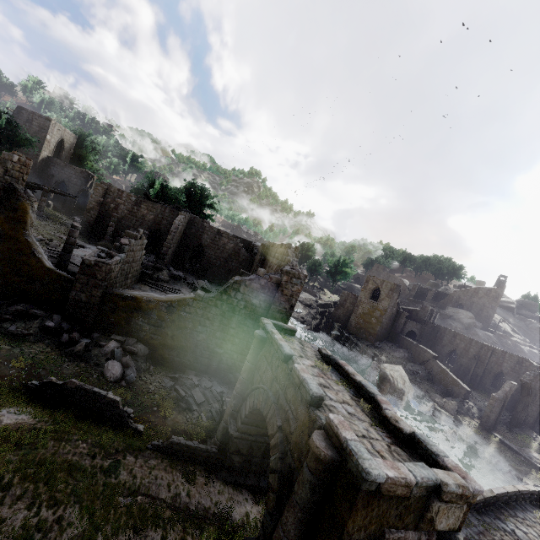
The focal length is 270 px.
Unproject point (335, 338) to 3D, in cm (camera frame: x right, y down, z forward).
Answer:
(1150, 1209, 4747)

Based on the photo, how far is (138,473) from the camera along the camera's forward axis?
27.0 feet

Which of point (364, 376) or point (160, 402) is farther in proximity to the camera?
point (364, 376)

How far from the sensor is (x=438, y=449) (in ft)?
18.2

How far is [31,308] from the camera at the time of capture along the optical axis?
505 inches

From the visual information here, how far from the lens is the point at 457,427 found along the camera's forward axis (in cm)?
2908

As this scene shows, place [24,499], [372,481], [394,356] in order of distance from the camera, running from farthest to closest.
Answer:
[394,356]
[24,499]
[372,481]

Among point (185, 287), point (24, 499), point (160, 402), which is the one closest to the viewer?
point (24, 499)

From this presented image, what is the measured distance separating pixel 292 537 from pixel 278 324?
22.8ft

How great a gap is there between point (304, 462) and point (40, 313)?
13.5m

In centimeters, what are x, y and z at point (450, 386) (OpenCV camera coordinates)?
(2350, 1507, 3506)

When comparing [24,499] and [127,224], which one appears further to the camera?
[127,224]

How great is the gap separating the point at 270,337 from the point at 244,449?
4257 mm

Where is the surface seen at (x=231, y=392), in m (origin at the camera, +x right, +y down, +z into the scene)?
(-2.08, 6.64, 14.59)

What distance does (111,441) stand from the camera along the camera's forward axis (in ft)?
28.6

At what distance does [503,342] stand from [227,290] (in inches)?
3167

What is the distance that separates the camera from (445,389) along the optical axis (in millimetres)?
35500

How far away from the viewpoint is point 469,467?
23828 millimetres

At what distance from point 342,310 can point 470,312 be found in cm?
4074

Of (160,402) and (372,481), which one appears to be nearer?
(372,481)

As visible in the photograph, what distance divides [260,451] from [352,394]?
485 cm

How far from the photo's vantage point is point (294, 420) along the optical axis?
256 inches

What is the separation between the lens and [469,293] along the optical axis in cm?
7525
